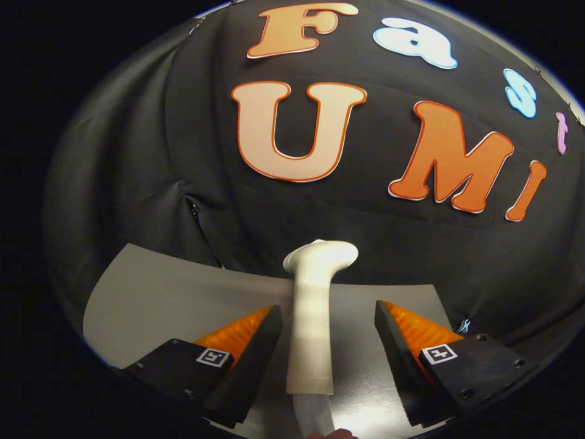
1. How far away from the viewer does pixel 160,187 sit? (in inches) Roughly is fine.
It's 22 in away.
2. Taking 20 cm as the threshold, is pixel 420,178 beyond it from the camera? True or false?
True.
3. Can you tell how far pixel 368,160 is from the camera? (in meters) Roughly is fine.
Somewhere near 0.48 m.
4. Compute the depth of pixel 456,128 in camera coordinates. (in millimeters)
Roughly 325 mm from the viewpoint.
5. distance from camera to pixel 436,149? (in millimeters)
385 mm, roughly.
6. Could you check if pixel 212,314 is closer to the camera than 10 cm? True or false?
False.
